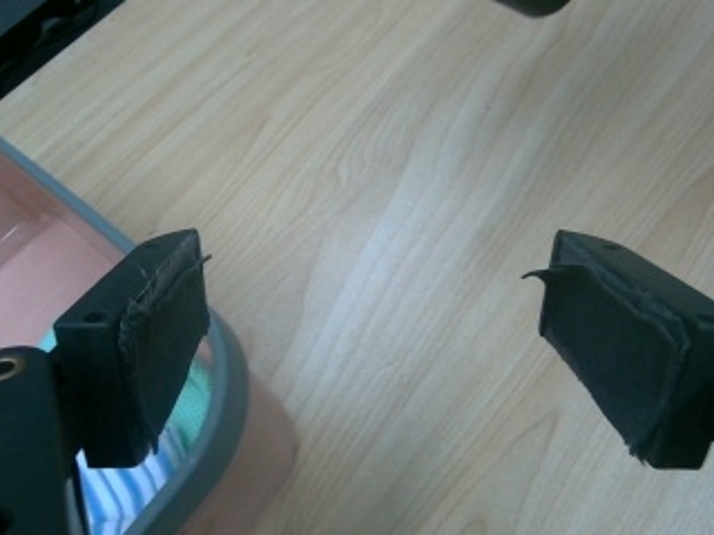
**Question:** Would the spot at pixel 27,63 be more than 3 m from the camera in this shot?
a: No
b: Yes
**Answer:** a

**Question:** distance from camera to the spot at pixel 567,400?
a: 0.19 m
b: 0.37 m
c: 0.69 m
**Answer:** a

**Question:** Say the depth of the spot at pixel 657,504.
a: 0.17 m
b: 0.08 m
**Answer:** a

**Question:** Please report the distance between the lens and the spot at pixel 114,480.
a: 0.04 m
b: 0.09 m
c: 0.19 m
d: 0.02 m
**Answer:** c

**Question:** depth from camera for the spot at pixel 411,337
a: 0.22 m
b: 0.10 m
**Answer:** a

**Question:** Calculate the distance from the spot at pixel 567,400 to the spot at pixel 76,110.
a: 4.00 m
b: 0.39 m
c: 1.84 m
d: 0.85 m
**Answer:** b

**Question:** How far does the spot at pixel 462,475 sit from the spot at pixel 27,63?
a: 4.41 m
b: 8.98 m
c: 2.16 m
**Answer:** c

